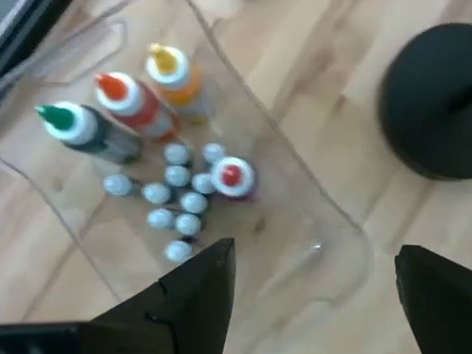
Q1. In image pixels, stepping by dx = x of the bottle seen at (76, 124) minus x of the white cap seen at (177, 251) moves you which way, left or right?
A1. Left

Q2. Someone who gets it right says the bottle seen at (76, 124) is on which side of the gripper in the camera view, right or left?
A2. Left

